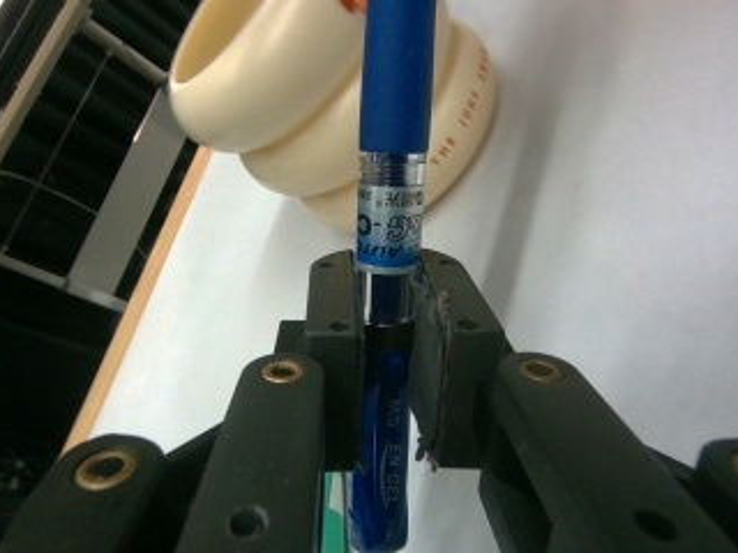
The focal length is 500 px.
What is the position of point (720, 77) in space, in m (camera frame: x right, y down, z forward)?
(0.102, -0.058, 0.153)

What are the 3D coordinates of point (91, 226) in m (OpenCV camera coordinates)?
(-0.913, -0.163, 1.580)

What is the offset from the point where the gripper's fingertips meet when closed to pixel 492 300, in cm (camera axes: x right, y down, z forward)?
(4.0, 0.1, 5.8)

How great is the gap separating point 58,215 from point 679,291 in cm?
187.6

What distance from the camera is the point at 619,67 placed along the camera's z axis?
0.177m

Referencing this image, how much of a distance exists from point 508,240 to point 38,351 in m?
1.650

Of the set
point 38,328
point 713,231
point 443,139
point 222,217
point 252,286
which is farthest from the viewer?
point 38,328

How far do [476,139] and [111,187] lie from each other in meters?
1.676

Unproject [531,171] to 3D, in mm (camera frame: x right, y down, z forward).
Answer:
(58, -38, 183)

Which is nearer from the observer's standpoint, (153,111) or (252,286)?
(252,286)

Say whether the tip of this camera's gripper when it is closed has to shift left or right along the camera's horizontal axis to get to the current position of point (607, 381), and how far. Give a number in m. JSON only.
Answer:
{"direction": "right", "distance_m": 0.062}

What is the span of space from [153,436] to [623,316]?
10.08 inches

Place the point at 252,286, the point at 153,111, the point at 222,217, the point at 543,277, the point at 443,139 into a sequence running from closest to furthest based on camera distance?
1. the point at 543,277
2. the point at 443,139
3. the point at 252,286
4. the point at 222,217
5. the point at 153,111

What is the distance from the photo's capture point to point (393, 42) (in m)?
0.070

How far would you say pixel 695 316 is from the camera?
131 millimetres

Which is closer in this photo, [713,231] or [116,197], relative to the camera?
[713,231]

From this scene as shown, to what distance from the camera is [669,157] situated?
15.2cm

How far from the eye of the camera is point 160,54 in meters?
2.108

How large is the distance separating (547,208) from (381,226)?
0.112m

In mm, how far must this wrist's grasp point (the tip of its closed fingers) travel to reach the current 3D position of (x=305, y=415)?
56

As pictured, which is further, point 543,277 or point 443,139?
point 443,139

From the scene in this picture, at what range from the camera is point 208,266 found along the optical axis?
0.327 m

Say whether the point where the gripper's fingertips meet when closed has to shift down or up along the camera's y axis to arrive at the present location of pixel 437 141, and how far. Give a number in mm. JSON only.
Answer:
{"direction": "up", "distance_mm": 57}

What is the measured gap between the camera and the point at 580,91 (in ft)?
0.603

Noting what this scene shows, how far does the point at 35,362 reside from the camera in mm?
1462

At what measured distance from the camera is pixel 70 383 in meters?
1.562
